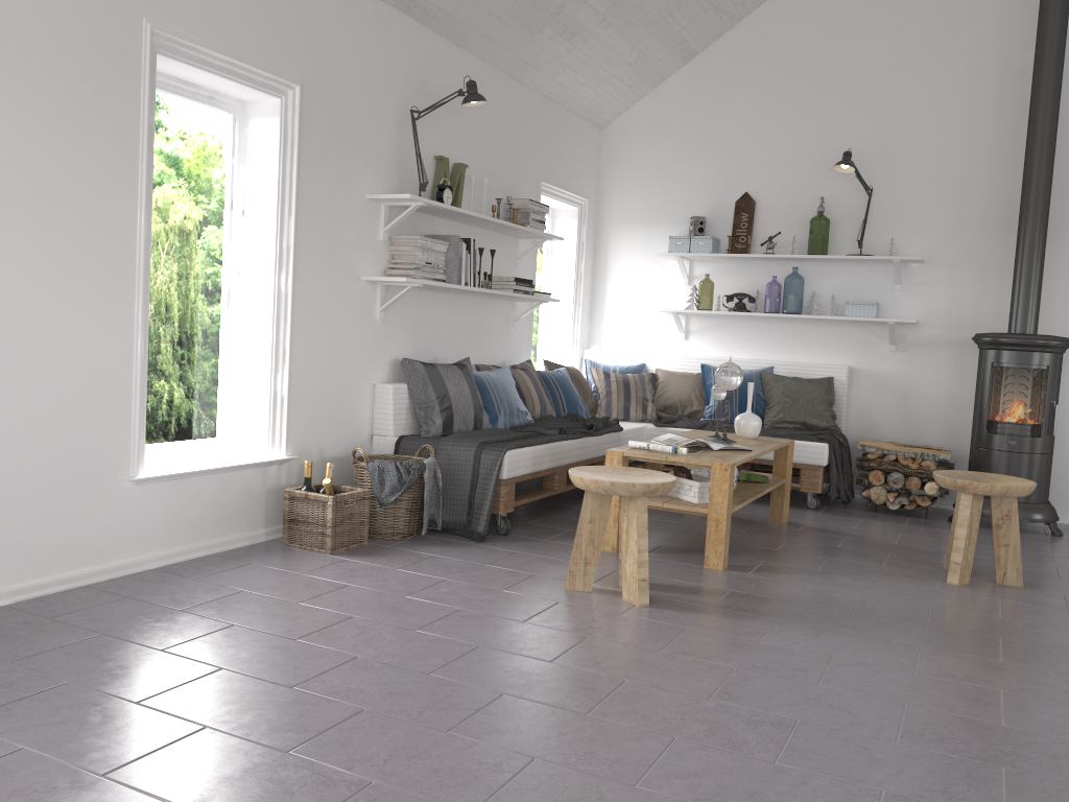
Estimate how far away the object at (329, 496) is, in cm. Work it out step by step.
Edges: (327, 462), (327, 549)
Actual size ≈ 40.1 cm
Apparent size = 549 - 462 = 87 px
Focal length ≈ 930 px
Distance from the camera = focal length * actual size / apparent size = 930 * 40.1 / 87 = 428.7 cm
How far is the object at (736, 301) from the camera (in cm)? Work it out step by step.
Edges: (720, 302), (756, 302)
Actual size ≈ 25.6 cm
Apparent size = 756 - 720 = 36 px
Distance from the camera = focal length * actual size / apparent size = 930 * 25.6 / 36 = 661.3 cm
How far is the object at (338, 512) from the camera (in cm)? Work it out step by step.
Edges: (340, 484), (340, 549)
Actual size ≈ 29.1 cm
Apparent size = 549 - 484 = 65 px
Distance from the camera = focal length * actual size / apparent size = 930 * 29.1 / 65 = 416.4 cm
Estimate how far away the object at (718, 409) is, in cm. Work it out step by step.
Edges: (720, 386), (716, 438)
Actual size ≈ 30.0 cm
Apparent size = sqrt((720 - 716)^2 + (438 - 386)^2) = 52 px
Distance from the camera = focal length * actual size / apparent size = 930 * 30.0 / 52 = 536.5 cm
